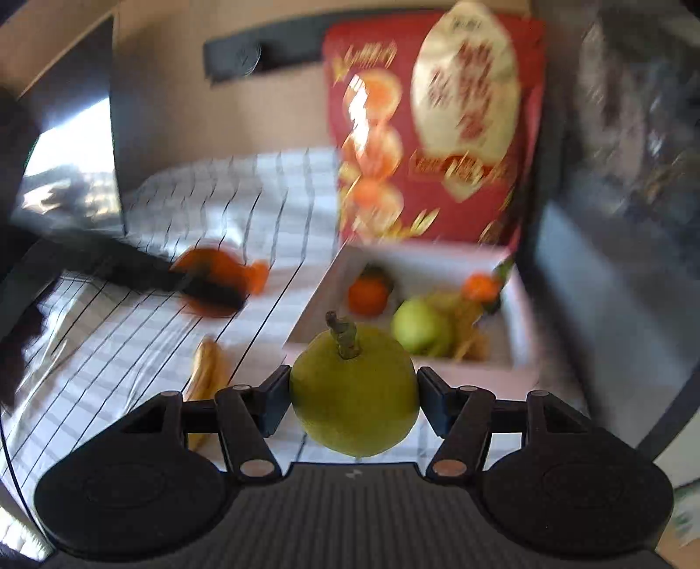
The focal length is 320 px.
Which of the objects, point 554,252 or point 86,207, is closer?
point 554,252

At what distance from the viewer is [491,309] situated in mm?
346

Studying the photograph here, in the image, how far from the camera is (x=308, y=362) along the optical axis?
122 mm

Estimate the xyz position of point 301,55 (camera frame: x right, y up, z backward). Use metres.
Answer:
(-0.077, 0.348, -0.377)

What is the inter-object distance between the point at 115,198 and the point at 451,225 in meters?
0.53

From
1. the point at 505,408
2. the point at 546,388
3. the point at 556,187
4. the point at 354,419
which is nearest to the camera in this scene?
the point at 505,408

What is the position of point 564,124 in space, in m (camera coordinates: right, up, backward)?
(0.265, 0.214, -0.306)

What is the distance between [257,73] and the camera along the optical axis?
15.93 inches

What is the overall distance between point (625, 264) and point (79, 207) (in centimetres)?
81.5

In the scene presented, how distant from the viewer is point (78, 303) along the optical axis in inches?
15.32

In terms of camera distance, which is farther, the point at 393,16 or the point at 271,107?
the point at 271,107

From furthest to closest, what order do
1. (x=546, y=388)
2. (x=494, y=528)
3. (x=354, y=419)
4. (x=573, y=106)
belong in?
(x=573, y=106) > (x=546, y=388) > (x=354, y=419) > (x=494, y=528)

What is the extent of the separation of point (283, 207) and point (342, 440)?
46.1 cm

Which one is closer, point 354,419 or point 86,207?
point 354,419

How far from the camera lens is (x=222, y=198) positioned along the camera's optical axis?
1.714 ft

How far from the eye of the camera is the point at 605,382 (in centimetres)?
18.6

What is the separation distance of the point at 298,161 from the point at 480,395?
48.0 centimetres

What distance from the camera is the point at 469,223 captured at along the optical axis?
35.6cm

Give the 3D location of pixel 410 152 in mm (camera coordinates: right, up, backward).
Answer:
(65, 162, -343)

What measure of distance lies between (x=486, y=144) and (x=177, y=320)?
1.438 ft

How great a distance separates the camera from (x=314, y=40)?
36.0 cm

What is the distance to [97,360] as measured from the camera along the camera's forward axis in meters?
0.32

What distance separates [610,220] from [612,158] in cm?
7.6
